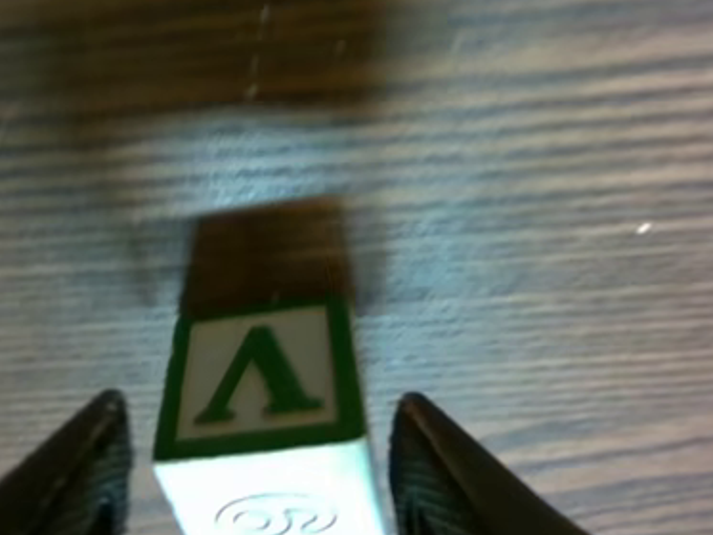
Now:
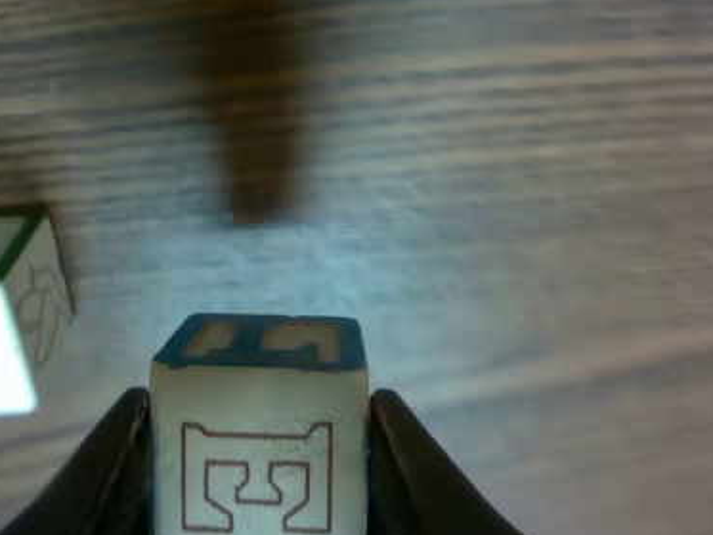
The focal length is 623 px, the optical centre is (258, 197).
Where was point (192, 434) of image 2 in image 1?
out of view
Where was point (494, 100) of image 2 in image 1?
out of view
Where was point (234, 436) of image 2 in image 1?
out of view
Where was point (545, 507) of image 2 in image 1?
out of view
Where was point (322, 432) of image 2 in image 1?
out of view
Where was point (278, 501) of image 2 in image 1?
out of view
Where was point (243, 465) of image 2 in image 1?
out of view
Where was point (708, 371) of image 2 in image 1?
out of view
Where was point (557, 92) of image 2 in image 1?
out of view
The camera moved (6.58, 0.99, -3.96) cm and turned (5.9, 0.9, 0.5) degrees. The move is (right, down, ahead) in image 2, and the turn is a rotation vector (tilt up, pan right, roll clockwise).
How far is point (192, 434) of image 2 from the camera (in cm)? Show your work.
Match in image 1: out of view, so can't triangulate
Depth ≈ 8.4 cm
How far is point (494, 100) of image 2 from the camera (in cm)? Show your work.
Match in image 1: out of view, so can't triangulate
Depth ≈ 12.6 cm
